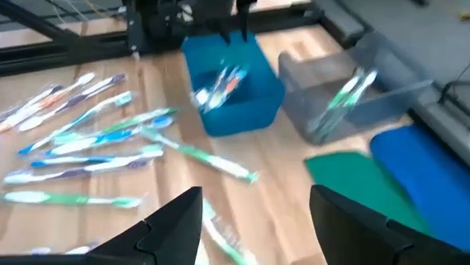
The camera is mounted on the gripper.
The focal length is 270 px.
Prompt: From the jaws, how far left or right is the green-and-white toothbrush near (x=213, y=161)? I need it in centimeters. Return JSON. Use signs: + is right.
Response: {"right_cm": -4.2}

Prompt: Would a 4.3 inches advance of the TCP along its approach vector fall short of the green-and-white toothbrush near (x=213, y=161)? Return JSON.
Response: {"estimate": true}

